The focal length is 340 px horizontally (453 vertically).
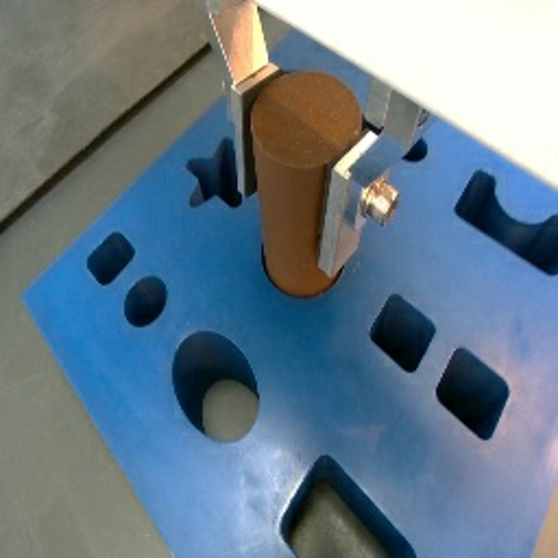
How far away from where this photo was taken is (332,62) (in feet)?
0.788

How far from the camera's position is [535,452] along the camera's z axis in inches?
4.96

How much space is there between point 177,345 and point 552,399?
0.516ft

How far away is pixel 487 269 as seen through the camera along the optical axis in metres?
0.160

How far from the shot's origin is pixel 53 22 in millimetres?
287

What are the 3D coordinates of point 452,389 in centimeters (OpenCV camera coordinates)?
(8.7, 3.9, 16.4)

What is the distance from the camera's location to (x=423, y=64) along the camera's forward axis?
0.234 ft

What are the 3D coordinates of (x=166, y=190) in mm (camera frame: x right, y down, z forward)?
(-63, -40, 202)

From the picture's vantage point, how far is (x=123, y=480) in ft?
0.607

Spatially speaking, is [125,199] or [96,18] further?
[96,18]

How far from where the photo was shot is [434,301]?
0.509 feet

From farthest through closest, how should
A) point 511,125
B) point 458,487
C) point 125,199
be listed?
1. point 125,199
2. point 458,487
3. point 511,125

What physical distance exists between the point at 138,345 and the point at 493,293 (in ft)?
0.543

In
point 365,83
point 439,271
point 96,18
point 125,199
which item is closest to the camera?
point 439,271

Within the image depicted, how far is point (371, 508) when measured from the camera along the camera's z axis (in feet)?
0.434

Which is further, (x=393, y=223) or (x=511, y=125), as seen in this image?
(x=393, y=223)

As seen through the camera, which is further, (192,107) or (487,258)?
(192,107)

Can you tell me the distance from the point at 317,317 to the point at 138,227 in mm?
108

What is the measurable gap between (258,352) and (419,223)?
3.77 inches

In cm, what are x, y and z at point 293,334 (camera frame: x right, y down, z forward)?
(0.9, 1.8, 15.6)

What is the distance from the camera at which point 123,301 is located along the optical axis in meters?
0.173

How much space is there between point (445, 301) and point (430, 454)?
0.173 feet

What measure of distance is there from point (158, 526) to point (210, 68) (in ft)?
1.047
